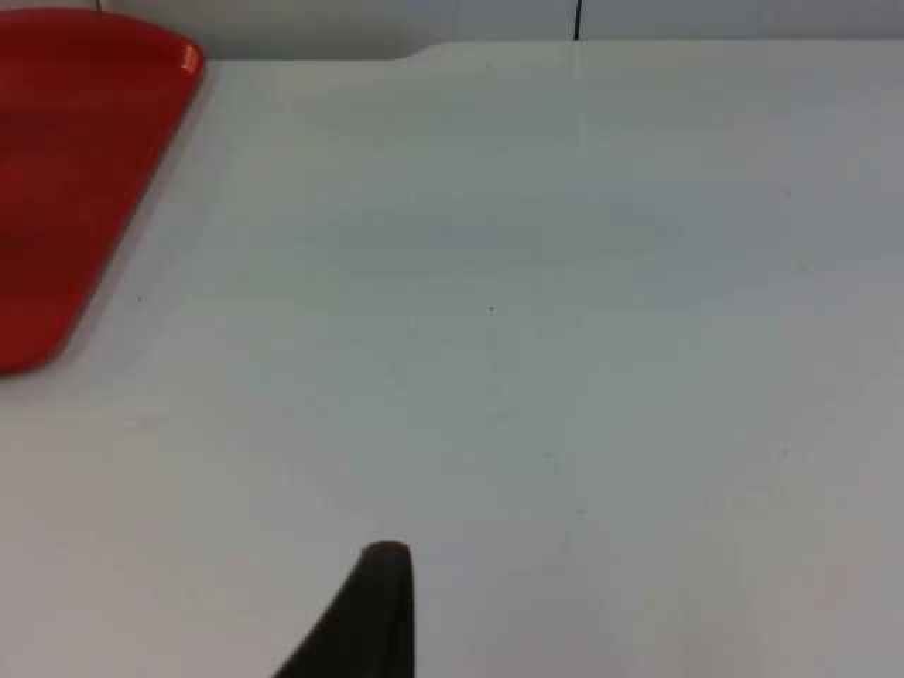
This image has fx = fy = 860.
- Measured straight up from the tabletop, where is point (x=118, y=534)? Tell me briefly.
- It's 0.0 centimetres up.
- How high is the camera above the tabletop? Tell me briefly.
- The camera is at 38.6 centimetres.
